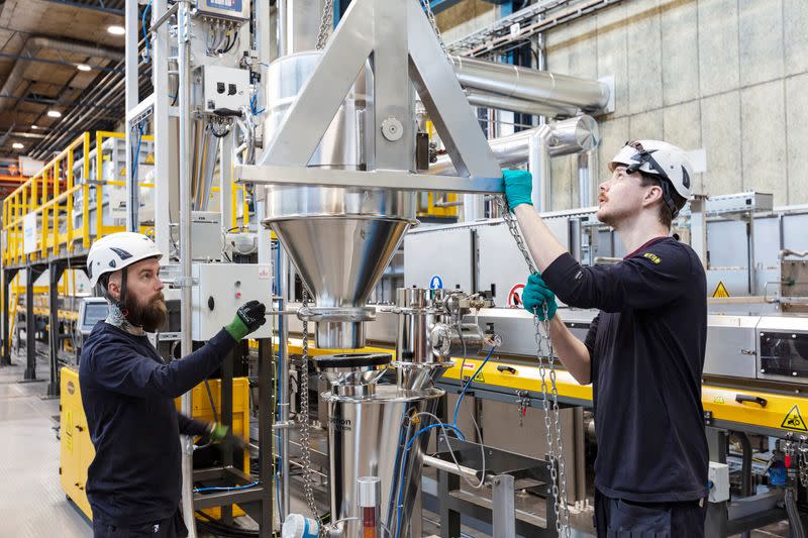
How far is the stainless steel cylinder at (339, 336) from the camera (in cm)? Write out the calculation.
Opposite edges: (314, 335), (364, 335)
Actual span ≈ 13.8 cm
Span in the image = 364 - 314 = 50 px
Focal length ≈ 700 px
Depth = focal length × actual span / span in the image = 700 × 13.8 / 50 = 193.2 cm
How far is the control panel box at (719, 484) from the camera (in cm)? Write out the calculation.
Opposite edges: (718, 462), (718, 503)
Actual span ≈ 15.4 cm
Span in the image = 503 - 462 = 41 px
Depth = focal length × actual span / span in the image = 700 × 15.4 / 41 = 262.9 cm
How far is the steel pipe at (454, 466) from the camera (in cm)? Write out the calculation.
Opposite edges: (422, 458), (479, 478)
Actual span ≈ 23.2 cm
Span in the image = √((479 - 422)² + (478 - 458)²) = 60 px
Depth = focal length × actual span / span in the image = 700 × 23.2 / 60 = 270.7 cm
